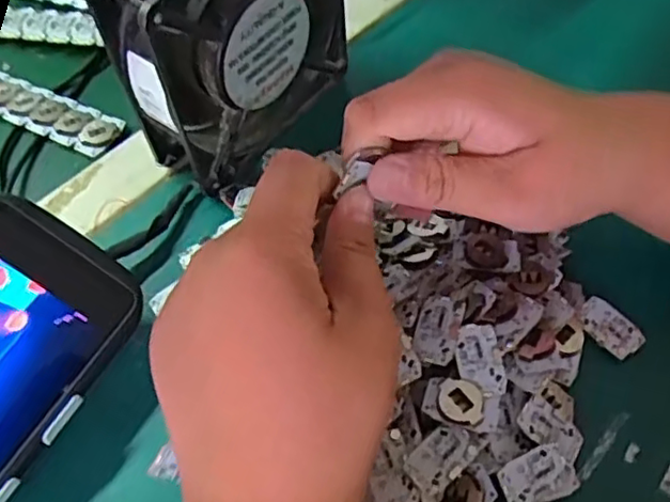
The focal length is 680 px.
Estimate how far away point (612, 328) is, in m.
0.308
